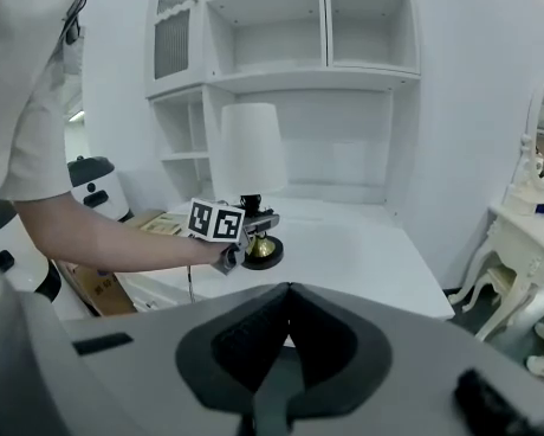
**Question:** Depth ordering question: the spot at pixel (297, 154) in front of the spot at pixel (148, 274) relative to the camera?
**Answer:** No

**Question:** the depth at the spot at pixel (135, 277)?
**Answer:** Approx. 483mm

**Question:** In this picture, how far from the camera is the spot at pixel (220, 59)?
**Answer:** Approx. 533mm

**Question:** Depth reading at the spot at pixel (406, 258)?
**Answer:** Approx. 439mm

